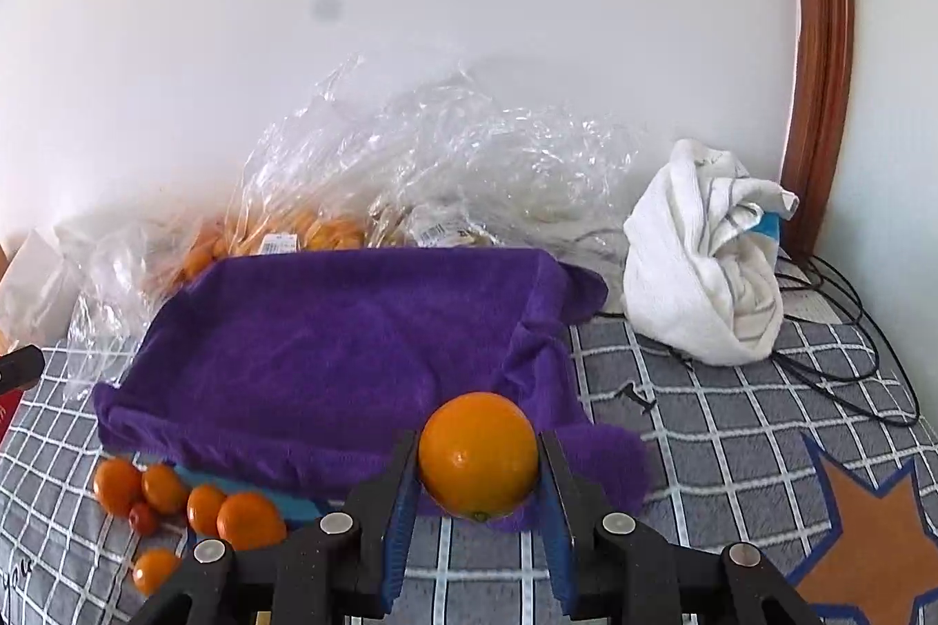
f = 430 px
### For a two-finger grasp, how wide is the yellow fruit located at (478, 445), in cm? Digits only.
2.9

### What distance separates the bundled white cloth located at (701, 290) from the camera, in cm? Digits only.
25.3

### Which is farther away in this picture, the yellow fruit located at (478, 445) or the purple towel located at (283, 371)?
purple towel

